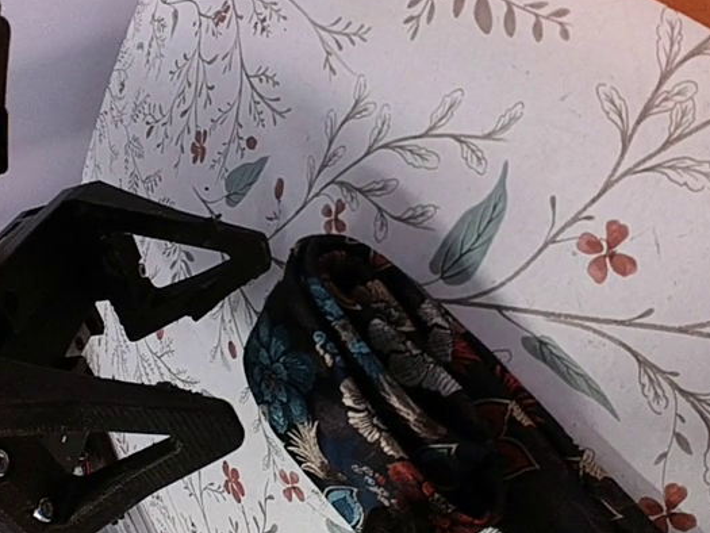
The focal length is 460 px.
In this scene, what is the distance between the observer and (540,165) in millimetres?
104

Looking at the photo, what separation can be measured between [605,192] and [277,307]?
0.274ft

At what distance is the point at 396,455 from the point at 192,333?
0.158m

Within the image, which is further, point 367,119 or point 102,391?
point 367,119

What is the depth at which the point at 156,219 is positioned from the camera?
15.2cm

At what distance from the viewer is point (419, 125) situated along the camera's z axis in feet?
0.423

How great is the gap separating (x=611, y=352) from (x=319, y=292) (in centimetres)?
6.8

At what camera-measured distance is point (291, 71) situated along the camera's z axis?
17.2 centimetres

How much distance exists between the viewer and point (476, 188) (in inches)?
4.56

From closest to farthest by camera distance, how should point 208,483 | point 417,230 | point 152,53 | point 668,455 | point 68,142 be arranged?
point 668,455
point 417,230
point 208,483
point 152,53
point 68,142

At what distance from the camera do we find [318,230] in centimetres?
15.6

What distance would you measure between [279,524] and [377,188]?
0.140 meters

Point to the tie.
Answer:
(384, 394)

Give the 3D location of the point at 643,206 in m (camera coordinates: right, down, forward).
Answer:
(0.063, -0.014, 0.087)

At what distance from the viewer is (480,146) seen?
0.378 ft

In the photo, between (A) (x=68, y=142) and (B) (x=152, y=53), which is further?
(A) (x=68, y=142)

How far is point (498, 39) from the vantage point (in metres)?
0.112

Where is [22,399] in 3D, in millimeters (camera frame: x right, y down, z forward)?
(-71, 27, 78)
